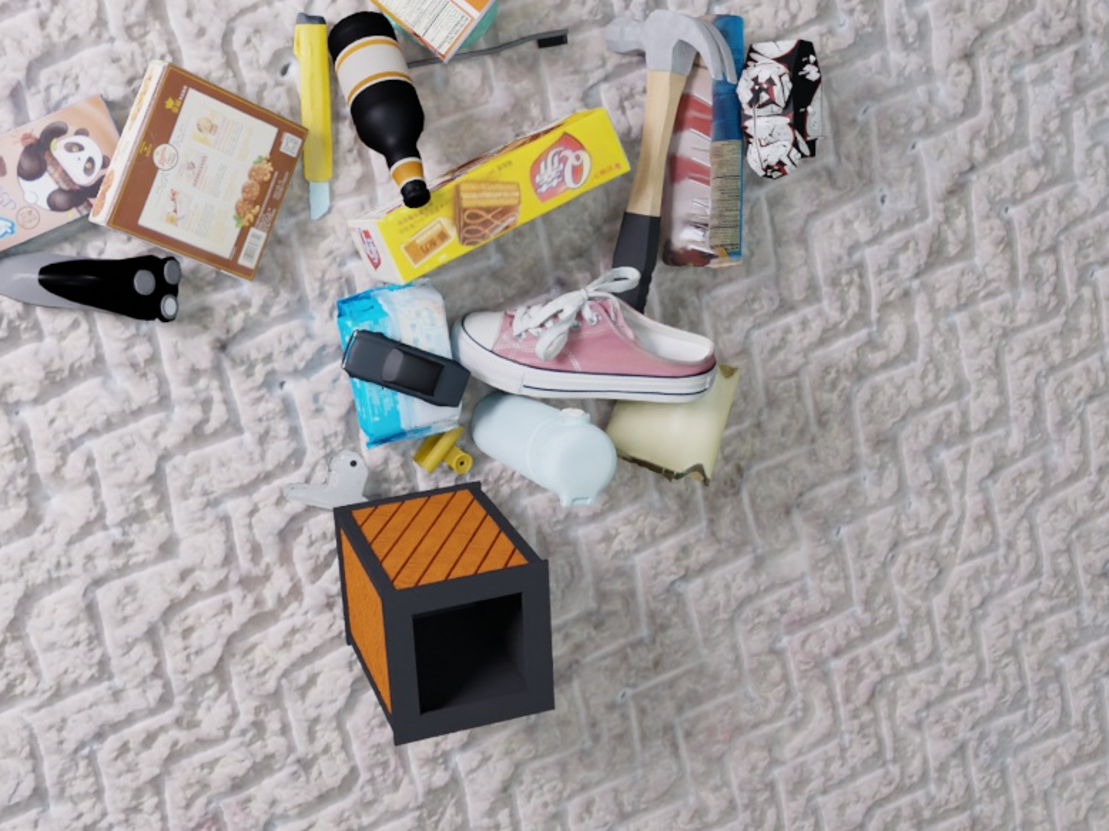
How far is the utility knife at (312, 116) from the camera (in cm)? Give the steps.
Edge pixels: (308, 14), (323, 216)
Actual span across the line of sight ≈ 17.8 cm
Span in the image = √((323 - 308)² + (216 - 14)²) = 203 px
Focal length ≈ 1310 px
Depth = focal length × actual span / span in the image = 1310 × 17.8 / 203 = 114.9 cm
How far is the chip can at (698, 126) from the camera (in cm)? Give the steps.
Edge pixels: (714, 15), (710, 267)
Actual span across the line of sight ≈ 23.4 cm
Span in the image = √((714 - 710)² + (267 - 15)²) = 252 px
Depth = focal length × actual span / span in the image = 1310 × 23.4 / 252 = 121.6 cm
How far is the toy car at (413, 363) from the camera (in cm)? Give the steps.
Edge pixels: (345, 349), (466, 388)
Actual span across the line of sight ≈ 10.9 cm
Span in the image = √((466 - 345)² + (388 - 349)²) = 127 px
Depth = focal length × actual span / span in the image = 1310 × 10.9 / 127 = 112.4 cm
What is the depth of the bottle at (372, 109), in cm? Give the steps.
Edge pixels: (353, 13), (418, 207)
Actual span across the line of sight ≈ 17.2 cm
Span in the image = √((418 - 353)² + (207 - 13)²) = 205 px
Depth = focal length × actual span / span in the image = 1310 × 17.2 / 205 = 109.9 cm
